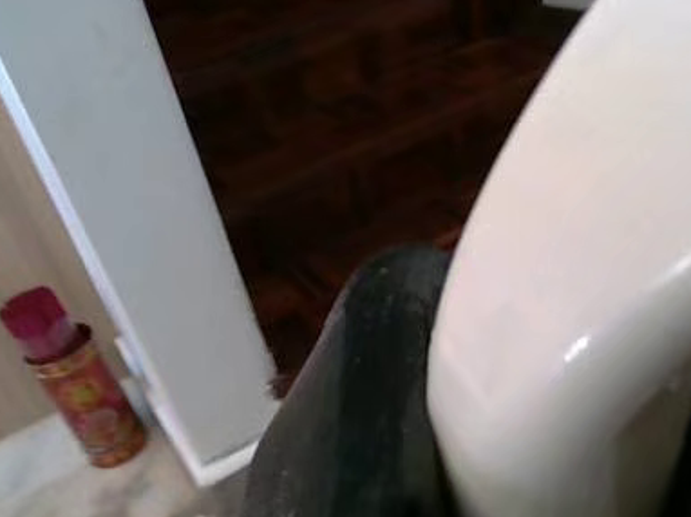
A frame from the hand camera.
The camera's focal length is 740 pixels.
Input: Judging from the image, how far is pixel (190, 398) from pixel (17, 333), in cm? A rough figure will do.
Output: 30 cm.
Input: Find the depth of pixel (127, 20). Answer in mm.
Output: 798 mm.
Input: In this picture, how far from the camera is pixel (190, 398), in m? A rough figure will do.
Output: 0.97 m.
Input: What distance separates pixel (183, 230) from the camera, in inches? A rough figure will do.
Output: 35 in.
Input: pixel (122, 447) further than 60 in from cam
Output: No.
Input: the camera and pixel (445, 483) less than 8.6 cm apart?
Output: Yes.
